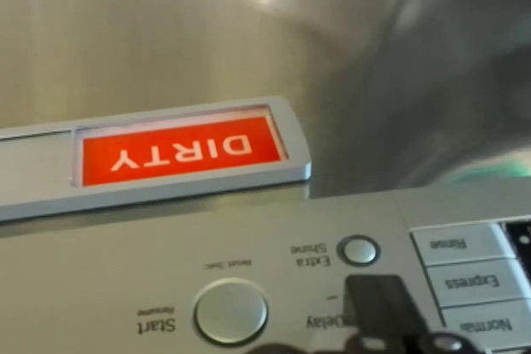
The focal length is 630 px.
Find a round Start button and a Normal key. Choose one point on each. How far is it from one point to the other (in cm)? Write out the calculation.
Round Start button: at (231, 311), depth ≈ 18.2 cm
Normal key: at (497, 325), depth ≈ 17.8 cm
Difference across the image ≈ 7.5 cm
Depth difference = 18.2 - 17.8 = 0.4 cm
Total distance = √(difference across the image² + depth difference²) = √(7.5² + 0.4²) = 7.5 cm
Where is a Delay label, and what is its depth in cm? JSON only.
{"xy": [324, 321], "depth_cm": 17.9}
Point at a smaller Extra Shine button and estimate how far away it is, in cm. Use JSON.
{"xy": [360, 250], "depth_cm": 19.5}
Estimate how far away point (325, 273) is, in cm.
18.9
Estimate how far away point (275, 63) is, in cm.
32.1
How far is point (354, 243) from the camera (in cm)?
19.7
